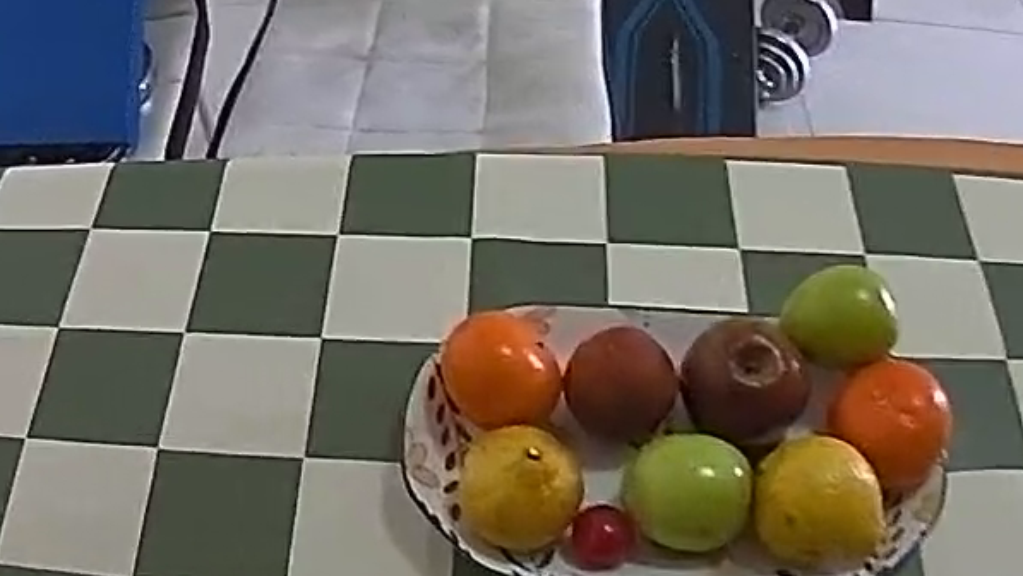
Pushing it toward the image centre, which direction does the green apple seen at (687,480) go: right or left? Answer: left
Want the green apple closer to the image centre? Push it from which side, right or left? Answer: right
